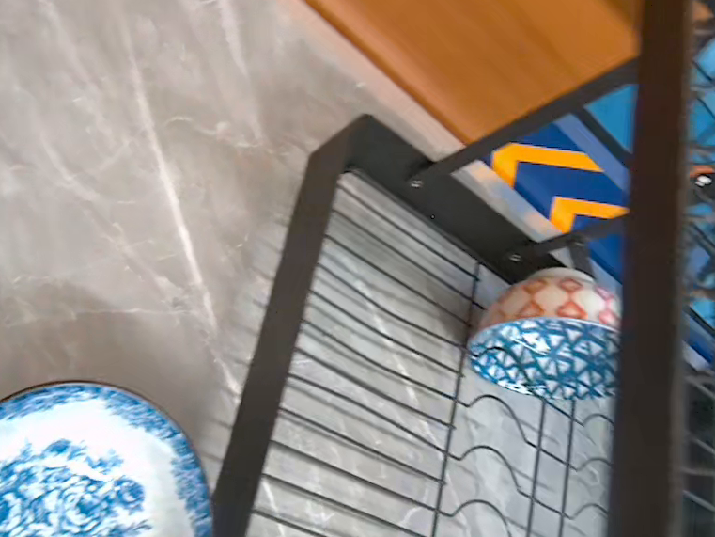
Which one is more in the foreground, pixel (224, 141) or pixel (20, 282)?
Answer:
Pixel (20, 282)
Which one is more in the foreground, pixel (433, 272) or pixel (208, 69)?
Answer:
Pixel (208, 69)
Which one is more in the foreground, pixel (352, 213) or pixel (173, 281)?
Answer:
Pixel (173, 281)
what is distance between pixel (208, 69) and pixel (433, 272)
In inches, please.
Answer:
7.7 inches
